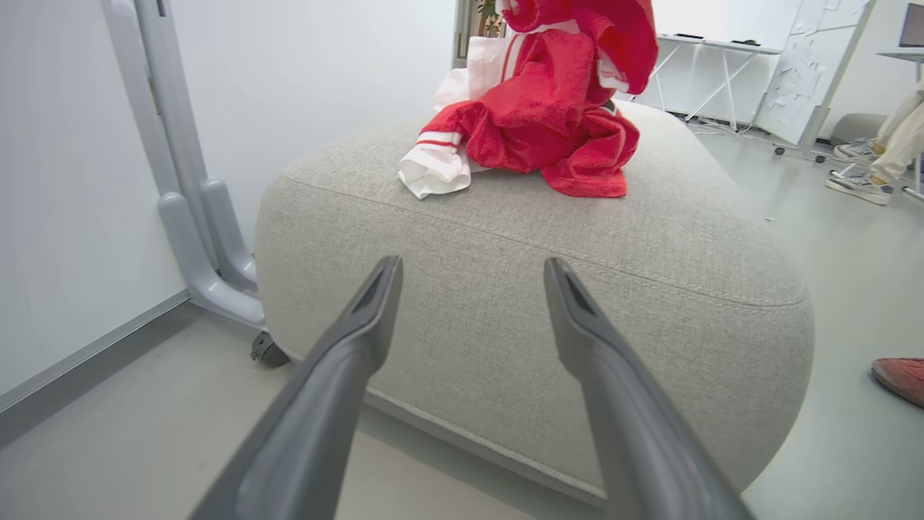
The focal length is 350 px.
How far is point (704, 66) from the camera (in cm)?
295.4
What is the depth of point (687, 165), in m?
0.407
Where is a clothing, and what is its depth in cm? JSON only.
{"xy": [524, 121], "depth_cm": 28.6}
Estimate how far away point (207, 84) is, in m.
0.514
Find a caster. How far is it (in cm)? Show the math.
Position in the image: (268, 354)
Endpoints: (254, 339), (277, 367)
Span in the image = √((277 - 254)² + (367 - 339)²) = 36 px
Physical span ≈ 5.4 cm
Depth = focal length · physical span / span in the image = 350 · 5.4 / 36 = 52.5 cm
